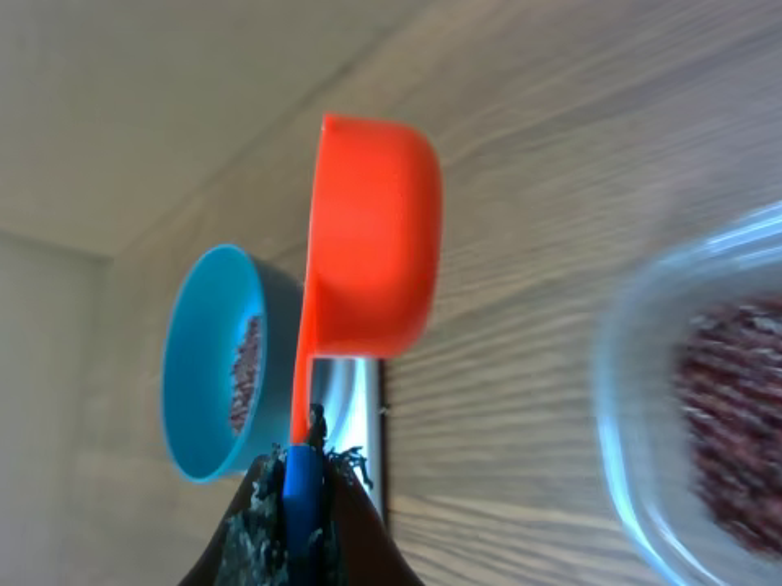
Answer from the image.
Which is closer, the blue bowl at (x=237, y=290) or the scoop, to the gripper fingertips?
A) the blue bowl
B) the scoop
B
